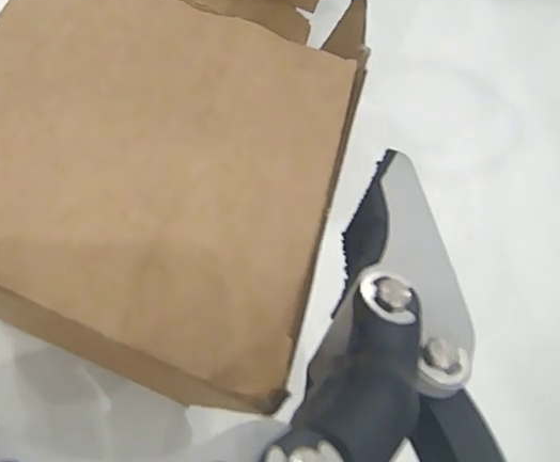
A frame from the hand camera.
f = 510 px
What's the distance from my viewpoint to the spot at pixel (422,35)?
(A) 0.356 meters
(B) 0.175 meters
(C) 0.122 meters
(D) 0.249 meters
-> D
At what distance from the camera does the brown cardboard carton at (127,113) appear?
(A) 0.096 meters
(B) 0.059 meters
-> A
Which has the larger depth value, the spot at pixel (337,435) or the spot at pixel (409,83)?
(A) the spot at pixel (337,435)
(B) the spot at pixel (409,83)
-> B
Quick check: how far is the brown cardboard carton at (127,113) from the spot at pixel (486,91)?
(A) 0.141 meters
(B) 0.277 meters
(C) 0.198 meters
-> C
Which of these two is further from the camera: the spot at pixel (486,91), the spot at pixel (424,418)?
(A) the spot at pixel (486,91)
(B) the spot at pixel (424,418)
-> A
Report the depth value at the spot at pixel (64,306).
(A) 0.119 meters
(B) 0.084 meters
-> B
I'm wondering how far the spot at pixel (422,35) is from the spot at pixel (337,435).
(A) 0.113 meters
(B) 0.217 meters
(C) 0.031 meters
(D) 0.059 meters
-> B
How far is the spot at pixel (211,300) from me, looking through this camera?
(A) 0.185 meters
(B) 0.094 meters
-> B
